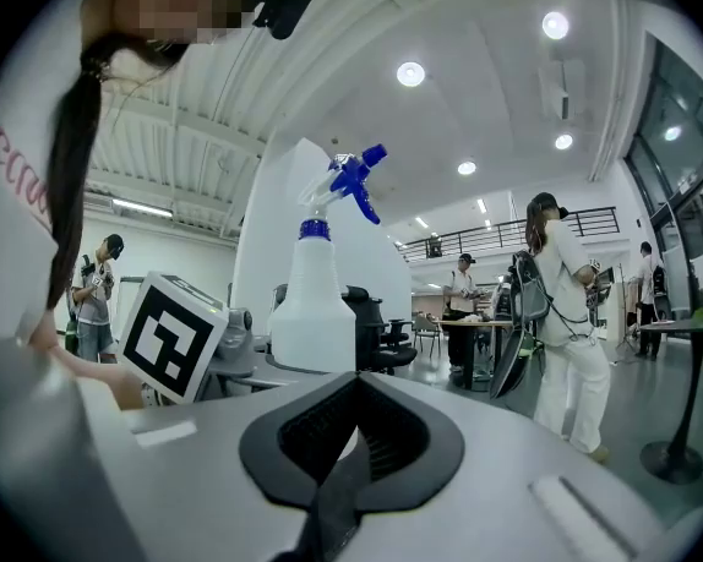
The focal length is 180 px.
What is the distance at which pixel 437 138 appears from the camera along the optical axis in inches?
160.14

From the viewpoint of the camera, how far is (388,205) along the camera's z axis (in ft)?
24.37

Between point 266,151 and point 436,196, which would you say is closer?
point 266,151

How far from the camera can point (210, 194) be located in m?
2.53

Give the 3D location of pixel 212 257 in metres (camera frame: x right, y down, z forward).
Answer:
(-3.295, -0.574, 3.852)

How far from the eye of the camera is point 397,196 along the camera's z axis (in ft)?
22.49

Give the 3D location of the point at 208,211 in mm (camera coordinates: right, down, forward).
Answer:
(-2804, -1384, 3061)

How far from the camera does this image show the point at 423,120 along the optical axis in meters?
3.63

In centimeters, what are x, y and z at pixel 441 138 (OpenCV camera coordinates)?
(238.9, -392.8, 404.2)

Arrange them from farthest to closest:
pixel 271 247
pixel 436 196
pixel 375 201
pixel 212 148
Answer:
pixel 375 201 → pixel 436 196 → pixel 212 148 → pixel 271 247

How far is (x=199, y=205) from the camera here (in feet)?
8.33

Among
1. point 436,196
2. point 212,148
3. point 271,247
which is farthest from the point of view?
point 436,196

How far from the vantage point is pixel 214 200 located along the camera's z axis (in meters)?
2.69

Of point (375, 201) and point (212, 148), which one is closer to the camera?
point (212, 148)

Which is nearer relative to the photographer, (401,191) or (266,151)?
(266,151)

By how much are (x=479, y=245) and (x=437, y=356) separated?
4.32 metres

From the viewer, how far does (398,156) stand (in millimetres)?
4954

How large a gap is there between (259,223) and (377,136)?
16.192 ft

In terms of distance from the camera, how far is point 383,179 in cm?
609.0

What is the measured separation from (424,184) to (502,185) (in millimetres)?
2752

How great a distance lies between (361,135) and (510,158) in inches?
174.36

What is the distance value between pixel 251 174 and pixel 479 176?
6.57 metres

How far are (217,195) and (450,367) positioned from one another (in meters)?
4.63
